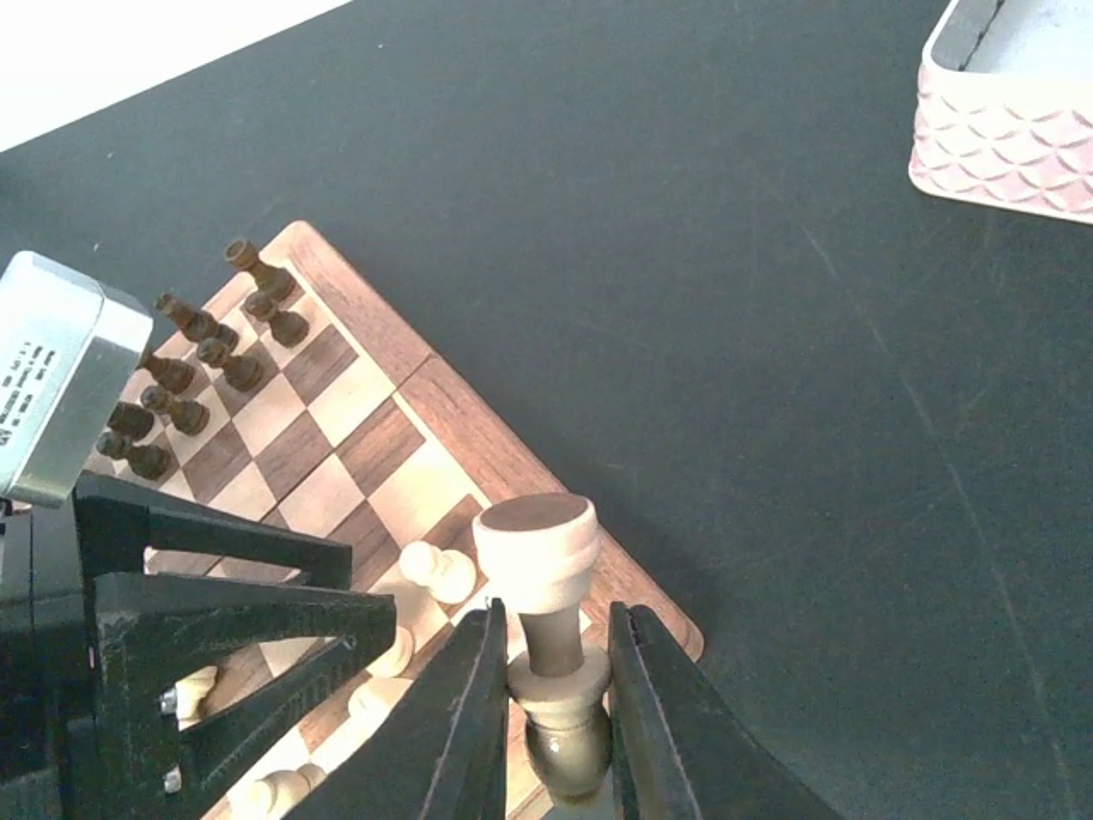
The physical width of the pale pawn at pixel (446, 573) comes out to 13 mm.
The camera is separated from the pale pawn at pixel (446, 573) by 201 mm.
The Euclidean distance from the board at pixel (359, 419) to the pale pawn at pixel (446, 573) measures 88 mm.
